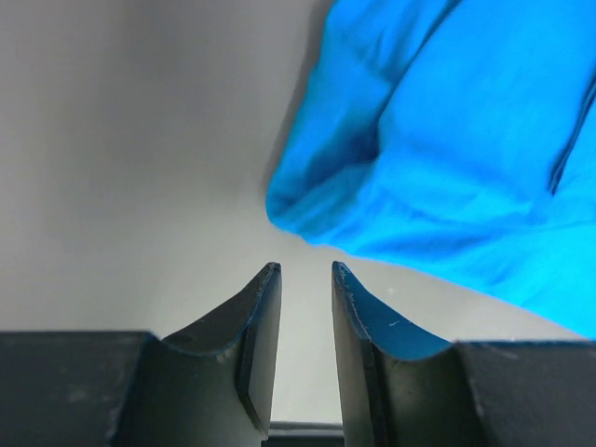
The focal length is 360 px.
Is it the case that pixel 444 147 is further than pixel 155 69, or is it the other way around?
pixel 444 147

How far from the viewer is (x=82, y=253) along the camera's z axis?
0.173 meters

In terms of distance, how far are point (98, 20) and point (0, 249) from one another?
0.113 meters

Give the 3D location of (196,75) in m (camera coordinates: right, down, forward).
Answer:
(-0.042, -0.058, 0.141)

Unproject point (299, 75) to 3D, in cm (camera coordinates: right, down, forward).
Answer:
(-0.1, -6.1, 14.9)

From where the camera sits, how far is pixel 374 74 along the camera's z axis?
15.0 centimetres

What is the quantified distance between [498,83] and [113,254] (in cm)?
20.0

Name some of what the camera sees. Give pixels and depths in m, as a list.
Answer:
- blue cloth [448, 158]: 0.179 m

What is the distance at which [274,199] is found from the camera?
0.173m

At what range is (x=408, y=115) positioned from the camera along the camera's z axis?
162 millimetres

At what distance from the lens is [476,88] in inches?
6.47

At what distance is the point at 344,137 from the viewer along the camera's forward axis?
16.1 cm

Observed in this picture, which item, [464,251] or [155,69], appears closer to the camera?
[155,69]

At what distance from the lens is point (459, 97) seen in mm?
165

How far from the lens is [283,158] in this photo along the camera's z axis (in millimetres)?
162

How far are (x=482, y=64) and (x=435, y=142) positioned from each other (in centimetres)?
3.8

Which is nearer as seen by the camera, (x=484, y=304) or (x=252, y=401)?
(x=252, y=401)

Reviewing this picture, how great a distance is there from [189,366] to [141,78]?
128mm
